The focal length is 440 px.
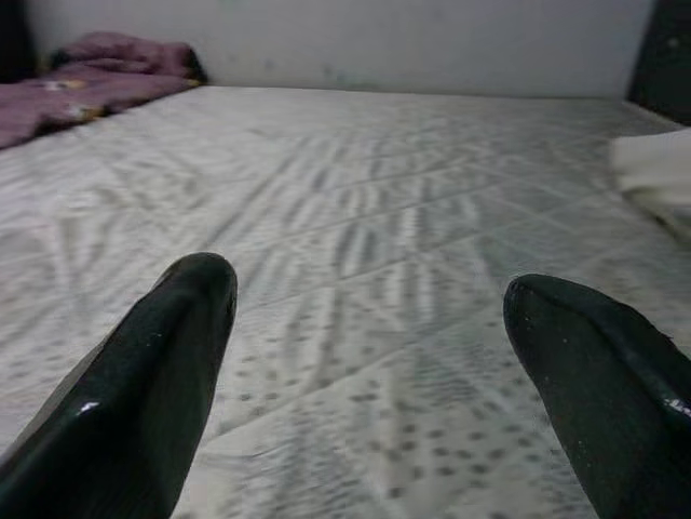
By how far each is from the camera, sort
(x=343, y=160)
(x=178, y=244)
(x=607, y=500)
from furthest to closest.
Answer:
(x=343, y=160), (x=178, y=244), (x=607, y=500)

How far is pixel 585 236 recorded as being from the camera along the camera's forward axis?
0.486 meters

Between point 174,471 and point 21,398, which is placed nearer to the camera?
point 174,471

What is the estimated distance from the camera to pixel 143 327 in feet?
0.220

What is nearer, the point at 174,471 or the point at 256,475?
the point at 174,471

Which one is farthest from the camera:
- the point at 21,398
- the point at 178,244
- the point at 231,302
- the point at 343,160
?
the point at 343,160

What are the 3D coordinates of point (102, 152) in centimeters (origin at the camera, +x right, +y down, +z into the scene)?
(-41.7, -18.0, 74.2)

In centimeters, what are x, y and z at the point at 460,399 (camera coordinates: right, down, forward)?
(7.1, 8.8, 27.4)

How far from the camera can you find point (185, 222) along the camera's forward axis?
0.497 meters

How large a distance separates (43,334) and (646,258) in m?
0.545

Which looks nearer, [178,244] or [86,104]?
[178,244]

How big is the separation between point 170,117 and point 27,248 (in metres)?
0.617

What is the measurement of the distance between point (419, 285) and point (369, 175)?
0.296 m

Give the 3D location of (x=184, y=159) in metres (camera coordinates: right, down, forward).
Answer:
(-0.263, -0.160, 0.704)

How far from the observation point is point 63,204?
54.3cm

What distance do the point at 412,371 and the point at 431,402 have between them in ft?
0.092

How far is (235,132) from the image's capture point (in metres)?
0.858

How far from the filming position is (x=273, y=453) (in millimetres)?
238

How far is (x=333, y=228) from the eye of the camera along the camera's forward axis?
0.487 metres

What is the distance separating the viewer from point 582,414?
0.073m

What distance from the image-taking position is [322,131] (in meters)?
0.871

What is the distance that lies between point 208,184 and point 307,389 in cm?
41.0

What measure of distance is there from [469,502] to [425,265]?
9.15 inches
